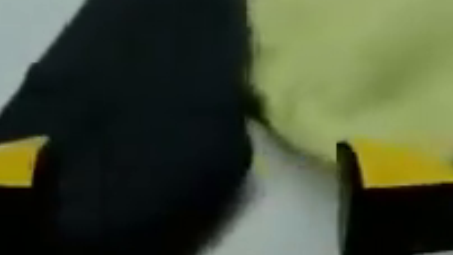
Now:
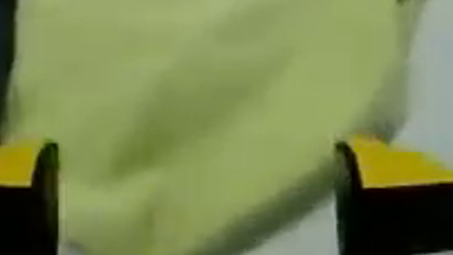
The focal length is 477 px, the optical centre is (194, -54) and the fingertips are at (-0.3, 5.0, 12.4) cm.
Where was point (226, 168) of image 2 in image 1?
[447, 106]
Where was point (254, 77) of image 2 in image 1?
out of view
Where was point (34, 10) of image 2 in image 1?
out of view
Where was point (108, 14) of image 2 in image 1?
out of view
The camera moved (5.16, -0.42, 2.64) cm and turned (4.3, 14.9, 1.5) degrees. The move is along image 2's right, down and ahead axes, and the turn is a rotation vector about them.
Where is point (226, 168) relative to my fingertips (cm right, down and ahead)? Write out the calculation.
Same point in image 1: (447, 106)
Lens distortion: too large to triangulate
Depth by eye ≈ 17.0 cm
Right of the camera ≈ 1.2 cm
Down from the camera ≈ 8.6 cm
From the fingertips = (right, down, depth) − fingertips = (1.2, 8.6, 17.0) − (-0.3, 5.0, 12.4) = (1.5, 3.6, 4.6) cm
Would the fingertips close on that exact spot? no
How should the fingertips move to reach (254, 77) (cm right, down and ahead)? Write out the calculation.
Same point in image 1: out of view, so can't triangulate
Depth by eye ≈ 20.8 cm
Right of the camera ≈ 2.7 cm
Down from the camera ≈ 5.9 cm
From the fingertips = (right, down, depth) − fingertips = (2.7, 5.9, 20.8) − (-0.3, 5.0, 12.4) = (3.0, 0.9, 8.4) cm
Would the fingertips close on that exact spot? no
